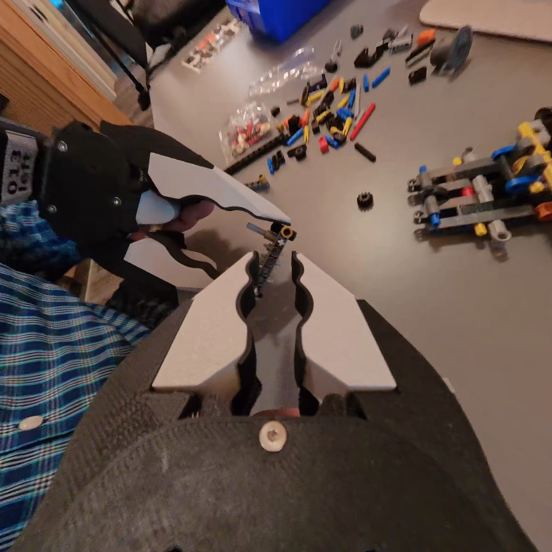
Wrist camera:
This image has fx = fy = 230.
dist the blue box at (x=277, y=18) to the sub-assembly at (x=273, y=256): 44.1 centimetres
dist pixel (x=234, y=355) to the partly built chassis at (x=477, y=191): 19.4 centimetres
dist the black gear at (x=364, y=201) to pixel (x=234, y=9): 53.9 centimetres
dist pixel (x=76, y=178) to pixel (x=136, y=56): 105.5 centimetres
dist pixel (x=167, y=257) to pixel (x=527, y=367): 22.4 centimetres
